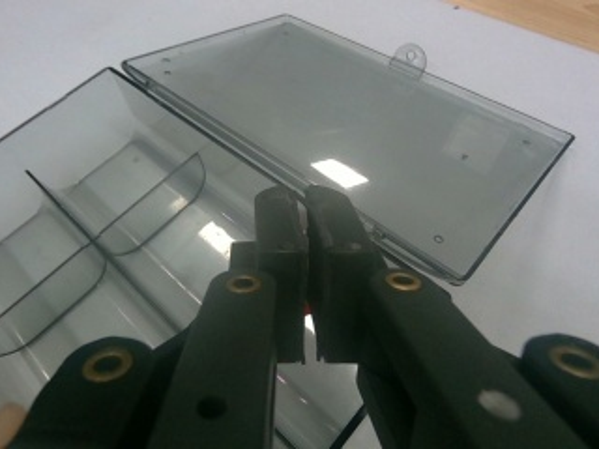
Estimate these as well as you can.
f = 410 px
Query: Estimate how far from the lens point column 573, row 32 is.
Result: 27.9 cm.
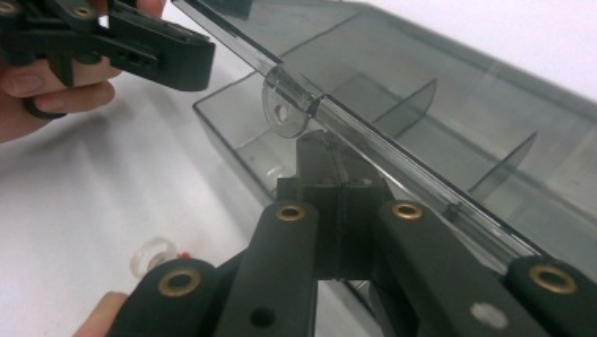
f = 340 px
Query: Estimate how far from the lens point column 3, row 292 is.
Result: 17.6 cm.
